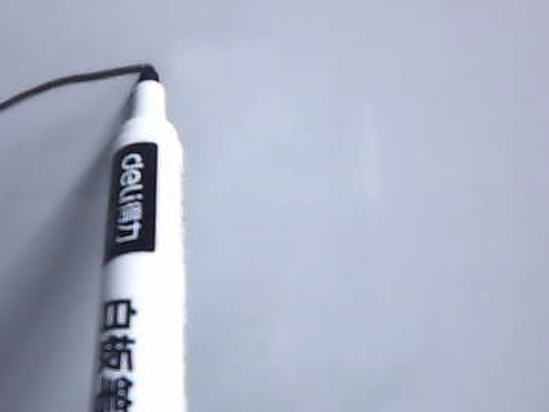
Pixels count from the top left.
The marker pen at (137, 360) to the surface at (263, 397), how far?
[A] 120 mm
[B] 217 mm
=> A
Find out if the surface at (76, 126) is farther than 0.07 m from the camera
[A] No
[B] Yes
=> B
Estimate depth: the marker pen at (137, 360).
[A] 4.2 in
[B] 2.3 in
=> A
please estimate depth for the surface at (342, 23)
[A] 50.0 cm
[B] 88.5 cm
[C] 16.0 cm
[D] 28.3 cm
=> C
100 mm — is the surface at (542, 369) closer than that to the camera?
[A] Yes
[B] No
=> B
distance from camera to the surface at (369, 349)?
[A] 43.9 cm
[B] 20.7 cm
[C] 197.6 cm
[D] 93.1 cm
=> B
